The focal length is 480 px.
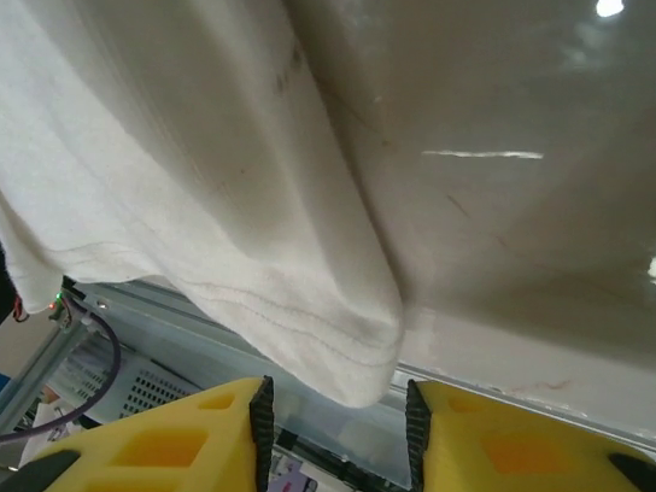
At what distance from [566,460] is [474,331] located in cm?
4.2

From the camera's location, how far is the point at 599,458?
0.202 ft

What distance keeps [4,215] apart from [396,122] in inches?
6.31

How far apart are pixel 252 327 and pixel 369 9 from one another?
97 millimetres

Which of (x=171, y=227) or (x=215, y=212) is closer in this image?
(x=215, y=212)

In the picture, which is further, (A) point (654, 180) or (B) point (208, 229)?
(B) point (208, 229)

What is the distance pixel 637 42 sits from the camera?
40mm

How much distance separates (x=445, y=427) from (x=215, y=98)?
0.198 ft

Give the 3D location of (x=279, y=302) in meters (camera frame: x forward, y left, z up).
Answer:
(0.114, 0.012, -0.013)

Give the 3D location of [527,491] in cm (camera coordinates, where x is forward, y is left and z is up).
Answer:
(5.8, -2.4, -3.0)

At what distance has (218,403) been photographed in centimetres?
8.0

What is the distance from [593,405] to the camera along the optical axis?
0.359 ft

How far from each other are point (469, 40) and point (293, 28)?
2.2 centimetres

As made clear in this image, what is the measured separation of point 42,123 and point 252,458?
8.7 centimetres

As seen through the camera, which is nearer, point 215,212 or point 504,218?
point 504,218

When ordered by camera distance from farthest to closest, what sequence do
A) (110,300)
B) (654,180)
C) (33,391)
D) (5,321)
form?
(33,391), (5,321), (110,300), (654,180)

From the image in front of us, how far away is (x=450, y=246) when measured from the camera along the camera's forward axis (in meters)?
0.08

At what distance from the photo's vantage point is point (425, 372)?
0.15 m

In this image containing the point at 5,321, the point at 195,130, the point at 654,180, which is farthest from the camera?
the point at 5,321

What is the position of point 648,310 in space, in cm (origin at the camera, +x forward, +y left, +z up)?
(6.9, -4.8, -1.0)

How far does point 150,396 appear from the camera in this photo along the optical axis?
724mm

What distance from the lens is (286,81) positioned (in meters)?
0.06

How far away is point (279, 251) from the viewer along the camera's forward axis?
0.312 feet
